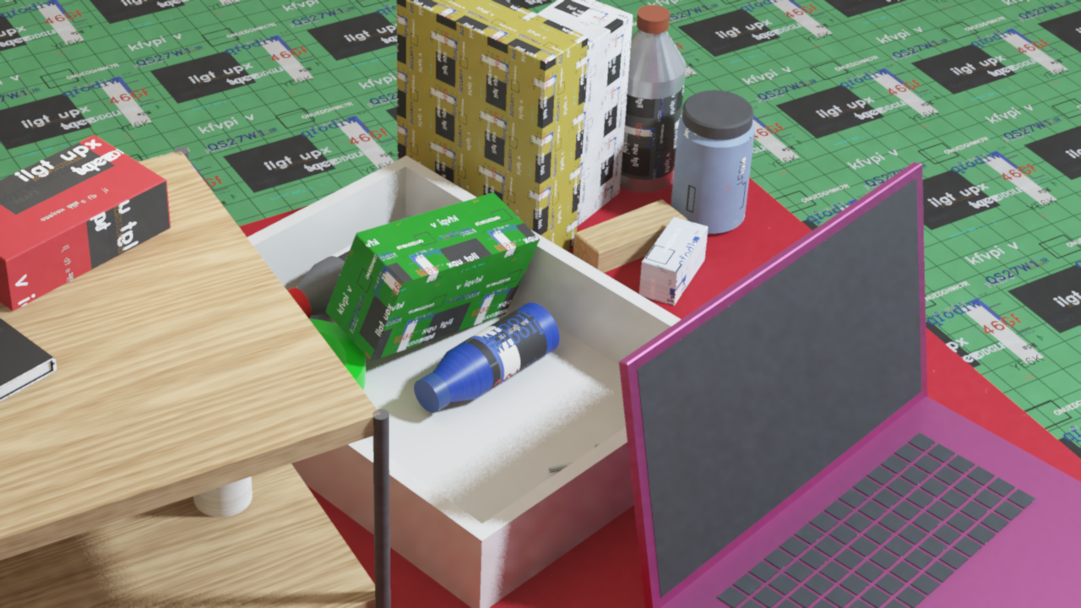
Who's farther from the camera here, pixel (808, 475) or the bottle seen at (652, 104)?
The bottle seen at (652, 104).
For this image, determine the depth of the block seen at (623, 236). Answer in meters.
1.90 m from the camera.
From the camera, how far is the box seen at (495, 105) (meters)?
About 1.83 m from the camera.
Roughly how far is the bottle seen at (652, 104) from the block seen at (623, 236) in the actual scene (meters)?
Roughly 0.13 m in a straight line.
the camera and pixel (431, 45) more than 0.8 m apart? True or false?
True.
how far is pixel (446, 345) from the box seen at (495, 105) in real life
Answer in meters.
Roughly 0.21 m.
